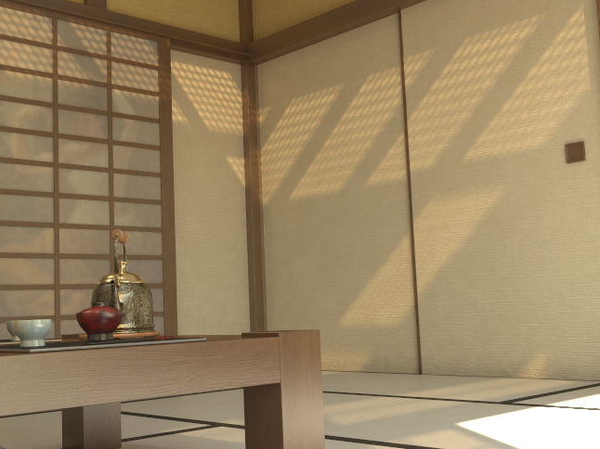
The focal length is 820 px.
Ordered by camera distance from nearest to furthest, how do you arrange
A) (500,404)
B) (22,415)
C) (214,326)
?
(500,404) → (22,415) → (214,326)

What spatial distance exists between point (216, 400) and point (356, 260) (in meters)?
1.82

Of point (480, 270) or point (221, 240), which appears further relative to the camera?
point (221, 240)

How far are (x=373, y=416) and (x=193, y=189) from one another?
2.97m

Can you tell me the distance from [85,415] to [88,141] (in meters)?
2.87

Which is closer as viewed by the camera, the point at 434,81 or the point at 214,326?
the point at 434,81

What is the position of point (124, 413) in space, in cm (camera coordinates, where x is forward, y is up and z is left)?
(340, -78, 73)

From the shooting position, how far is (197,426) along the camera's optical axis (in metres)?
2.93

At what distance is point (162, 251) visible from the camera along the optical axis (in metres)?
5.31

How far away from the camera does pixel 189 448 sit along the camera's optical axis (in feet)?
8.04

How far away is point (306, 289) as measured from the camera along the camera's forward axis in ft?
18.5

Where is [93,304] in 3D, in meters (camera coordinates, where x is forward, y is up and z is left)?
(1.76, -0.17, 0.44)

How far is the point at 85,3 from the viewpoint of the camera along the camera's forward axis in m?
5.19

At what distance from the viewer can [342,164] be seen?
5.46 m

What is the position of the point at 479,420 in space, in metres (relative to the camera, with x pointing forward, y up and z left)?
(2.82, -0.67, -0.61)

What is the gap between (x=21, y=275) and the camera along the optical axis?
4625mm

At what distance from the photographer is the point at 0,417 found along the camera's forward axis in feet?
11.1

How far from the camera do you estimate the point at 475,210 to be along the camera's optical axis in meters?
4.67

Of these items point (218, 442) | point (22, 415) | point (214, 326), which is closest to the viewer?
point (218, 442)

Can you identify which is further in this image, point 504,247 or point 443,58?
point 443,58

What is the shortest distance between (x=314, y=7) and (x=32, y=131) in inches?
83.3

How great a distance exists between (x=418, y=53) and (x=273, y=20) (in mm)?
1392

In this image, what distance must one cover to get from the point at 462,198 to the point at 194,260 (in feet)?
6.24
